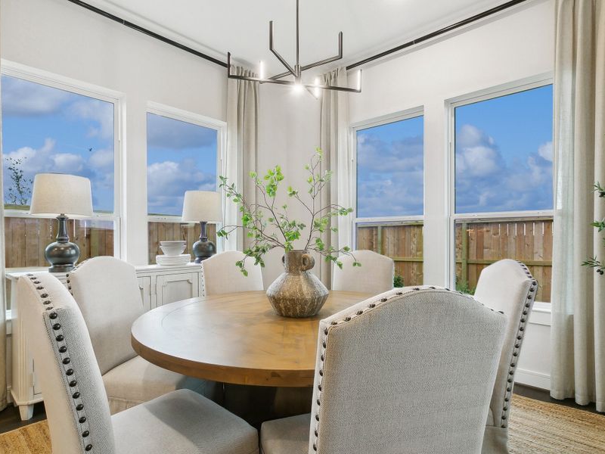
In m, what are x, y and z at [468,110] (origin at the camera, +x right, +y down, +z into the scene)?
(1.45, -1.01, 3.34)

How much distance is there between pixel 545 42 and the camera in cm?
279

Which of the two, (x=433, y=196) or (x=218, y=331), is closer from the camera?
(x=218, y=331)

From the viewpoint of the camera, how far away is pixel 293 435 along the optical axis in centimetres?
118

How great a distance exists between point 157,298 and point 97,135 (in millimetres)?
1454

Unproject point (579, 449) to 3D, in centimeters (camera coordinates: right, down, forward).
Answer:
(145, 117, 200)

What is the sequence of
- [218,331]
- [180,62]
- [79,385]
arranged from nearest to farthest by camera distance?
[79,385]
[218,331]
[180,62]

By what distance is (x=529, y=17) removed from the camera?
2.85 m

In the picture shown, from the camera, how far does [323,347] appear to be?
0.75 metres

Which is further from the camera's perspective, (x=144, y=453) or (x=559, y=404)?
(x=559, y=404)

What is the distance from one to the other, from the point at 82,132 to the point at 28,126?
37 cm

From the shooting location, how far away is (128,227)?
3264 millimetres

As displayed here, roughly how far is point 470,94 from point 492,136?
15.7 inches

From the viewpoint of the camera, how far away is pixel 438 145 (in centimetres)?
339

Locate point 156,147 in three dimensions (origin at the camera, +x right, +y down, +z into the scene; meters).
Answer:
(-1.37, -0.75, 3.62)

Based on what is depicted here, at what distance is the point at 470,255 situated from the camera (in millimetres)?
3324

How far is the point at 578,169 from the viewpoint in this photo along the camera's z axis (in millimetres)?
2561

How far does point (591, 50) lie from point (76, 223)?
394cm

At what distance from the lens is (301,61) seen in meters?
4.00

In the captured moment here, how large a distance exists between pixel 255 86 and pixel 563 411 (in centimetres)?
386

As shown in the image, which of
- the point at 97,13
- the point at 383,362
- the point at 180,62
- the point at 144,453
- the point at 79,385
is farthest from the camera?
the point at 180,62

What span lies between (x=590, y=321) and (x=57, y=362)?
299cm

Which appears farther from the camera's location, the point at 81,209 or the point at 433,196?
the point at 433,196
